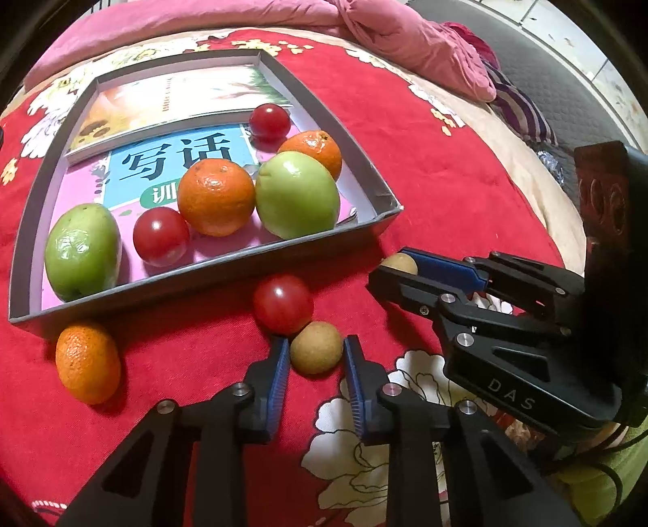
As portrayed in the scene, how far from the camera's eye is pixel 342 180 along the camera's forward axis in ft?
0.555

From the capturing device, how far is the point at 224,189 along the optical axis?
10.5 centimetres

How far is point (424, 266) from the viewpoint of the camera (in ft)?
0.478

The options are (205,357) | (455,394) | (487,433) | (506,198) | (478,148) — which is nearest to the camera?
(487,433)

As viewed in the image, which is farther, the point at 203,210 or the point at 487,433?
the point at 203,210

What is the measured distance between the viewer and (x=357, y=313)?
0.450 feet

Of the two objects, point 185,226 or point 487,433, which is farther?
point 185,226

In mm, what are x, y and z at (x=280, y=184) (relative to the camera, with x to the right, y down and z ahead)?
(-17, -41, 105)

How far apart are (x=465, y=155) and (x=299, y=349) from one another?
0.329 m

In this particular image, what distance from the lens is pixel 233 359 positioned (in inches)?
4.30

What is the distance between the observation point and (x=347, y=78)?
262mm

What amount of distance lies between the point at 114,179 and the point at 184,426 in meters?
0.163

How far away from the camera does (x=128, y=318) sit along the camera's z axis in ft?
0.321

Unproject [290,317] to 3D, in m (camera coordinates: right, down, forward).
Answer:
(-0.013, 0.018, 0.111)

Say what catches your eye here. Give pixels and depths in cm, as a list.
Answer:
- grey tray (195,280): 9.7 cm
- red tomato (282,303): 11.0 cm
- small brown fruit (316,348): 11.2 cm

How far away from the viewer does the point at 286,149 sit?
5.22 inches

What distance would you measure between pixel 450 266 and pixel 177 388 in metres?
0.161

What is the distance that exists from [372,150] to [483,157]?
226mm
